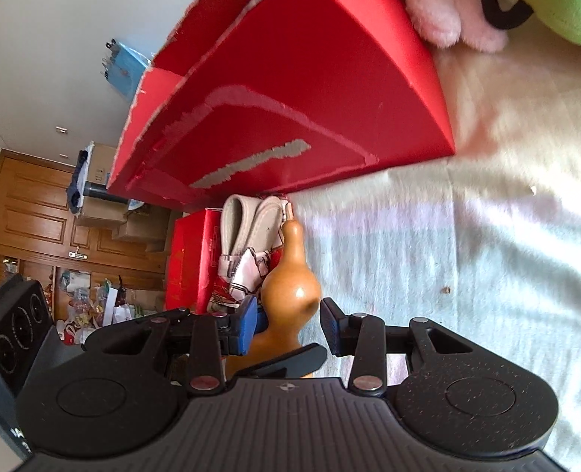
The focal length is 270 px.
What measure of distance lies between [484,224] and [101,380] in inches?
6.30

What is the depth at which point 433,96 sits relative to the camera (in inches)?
4.60

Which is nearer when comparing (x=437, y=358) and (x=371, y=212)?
(x=437, y=358)

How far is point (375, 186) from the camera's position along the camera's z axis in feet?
0.538

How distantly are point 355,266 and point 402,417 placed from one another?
0.410 ft

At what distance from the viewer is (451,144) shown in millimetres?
125

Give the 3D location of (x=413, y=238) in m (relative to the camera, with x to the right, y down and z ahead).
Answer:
(0.067, 0.001, 0.142)

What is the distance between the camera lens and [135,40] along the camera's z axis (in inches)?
21.18

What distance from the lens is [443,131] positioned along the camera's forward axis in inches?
4.64

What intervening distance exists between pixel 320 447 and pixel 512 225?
0.128m

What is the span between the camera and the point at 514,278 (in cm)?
9.8

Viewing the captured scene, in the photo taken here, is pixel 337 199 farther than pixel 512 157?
Yes

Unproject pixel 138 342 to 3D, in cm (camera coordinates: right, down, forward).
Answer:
(-4.9, 3.4, 7.6)

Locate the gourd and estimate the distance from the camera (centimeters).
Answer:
(291, 287), 13.5 centimeters

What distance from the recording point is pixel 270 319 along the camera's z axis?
0.139m

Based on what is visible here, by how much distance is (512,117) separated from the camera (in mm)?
104

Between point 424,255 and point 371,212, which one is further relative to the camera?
point 371,212

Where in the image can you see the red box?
[288, 104]
